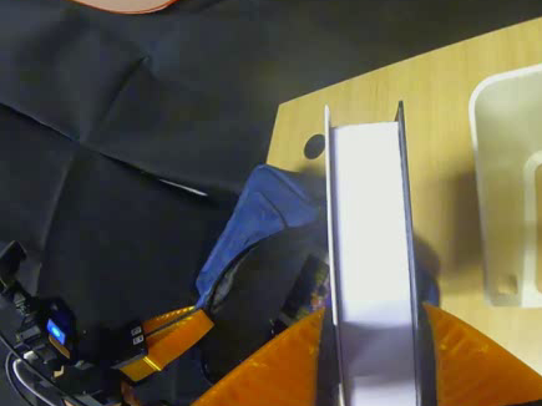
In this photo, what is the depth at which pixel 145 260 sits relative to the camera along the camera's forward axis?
1.19m

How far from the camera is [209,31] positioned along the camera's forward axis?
0.58m

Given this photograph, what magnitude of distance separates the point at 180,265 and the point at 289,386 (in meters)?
1.20

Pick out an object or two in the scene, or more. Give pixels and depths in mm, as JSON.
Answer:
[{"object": "book", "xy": [371, 268], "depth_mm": 160}]

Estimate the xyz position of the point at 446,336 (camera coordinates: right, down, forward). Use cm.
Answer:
(5.5, 5.3, 11.9)

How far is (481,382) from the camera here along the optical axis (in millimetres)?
89

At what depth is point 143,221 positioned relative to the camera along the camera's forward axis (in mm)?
1018

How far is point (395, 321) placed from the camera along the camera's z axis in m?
0.15

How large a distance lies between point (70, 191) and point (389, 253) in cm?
87.1

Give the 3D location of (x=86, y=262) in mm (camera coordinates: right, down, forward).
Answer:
(-528, 205, 1053)

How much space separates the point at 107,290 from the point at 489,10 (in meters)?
1.20

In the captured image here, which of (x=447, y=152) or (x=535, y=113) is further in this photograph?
(x=447, y=152)

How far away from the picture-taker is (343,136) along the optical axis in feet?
0.57

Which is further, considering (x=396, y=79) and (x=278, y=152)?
(x=278, y=152)

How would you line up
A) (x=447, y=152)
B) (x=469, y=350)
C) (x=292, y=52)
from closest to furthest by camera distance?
(x=469, y=350) < (x=447, y=152) < (x=292, y=52)

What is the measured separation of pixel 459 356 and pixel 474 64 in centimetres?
59.3

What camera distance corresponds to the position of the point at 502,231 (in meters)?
0.37

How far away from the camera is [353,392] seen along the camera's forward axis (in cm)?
14.6
